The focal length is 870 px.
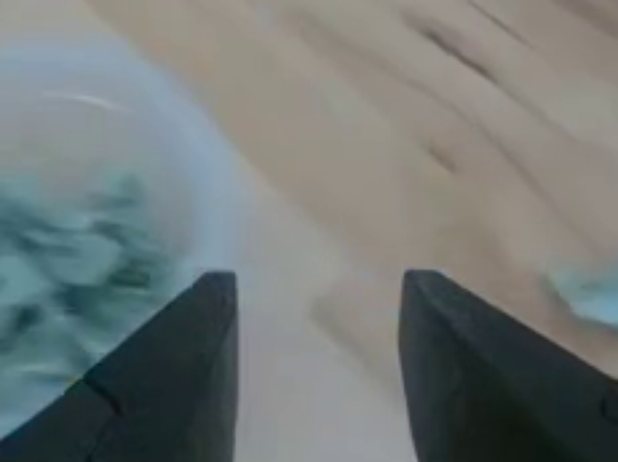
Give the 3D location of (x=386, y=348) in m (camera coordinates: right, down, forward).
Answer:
(0.020, 0.031, 0.240)

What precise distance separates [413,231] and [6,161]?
0.120m

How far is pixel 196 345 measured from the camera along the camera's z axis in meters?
0.082

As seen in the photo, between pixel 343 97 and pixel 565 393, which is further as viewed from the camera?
pixel 343 97

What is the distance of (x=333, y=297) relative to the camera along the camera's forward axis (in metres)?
0.247

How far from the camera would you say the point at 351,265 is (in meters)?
0.252

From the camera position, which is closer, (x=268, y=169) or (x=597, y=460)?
(x=597, y=460)

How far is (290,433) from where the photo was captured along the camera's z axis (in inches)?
8.98

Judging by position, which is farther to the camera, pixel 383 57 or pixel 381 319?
pixel 383 57

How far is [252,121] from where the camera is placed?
0.901 feet

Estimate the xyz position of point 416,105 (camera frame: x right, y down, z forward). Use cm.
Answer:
(3.4, -4.1, 28.0)

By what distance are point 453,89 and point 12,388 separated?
16.3 cm

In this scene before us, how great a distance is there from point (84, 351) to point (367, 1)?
15.8cm

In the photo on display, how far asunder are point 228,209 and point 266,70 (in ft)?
0.325

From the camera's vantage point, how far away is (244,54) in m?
0.288

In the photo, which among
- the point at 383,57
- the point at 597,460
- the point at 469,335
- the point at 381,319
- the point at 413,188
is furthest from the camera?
the point at 383,57

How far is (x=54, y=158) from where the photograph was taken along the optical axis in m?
0.248

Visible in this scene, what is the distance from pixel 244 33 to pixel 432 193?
8.6cm

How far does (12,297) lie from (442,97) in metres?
0.147

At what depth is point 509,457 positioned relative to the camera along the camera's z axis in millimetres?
78

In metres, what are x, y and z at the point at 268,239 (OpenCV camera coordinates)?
(-0.012, 0.002, 0.255)

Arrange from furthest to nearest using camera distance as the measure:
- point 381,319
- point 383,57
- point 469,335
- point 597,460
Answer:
point 383,57 > point 381,319 > point 469,335 > point 597,460

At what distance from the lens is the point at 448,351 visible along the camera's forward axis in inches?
3.55
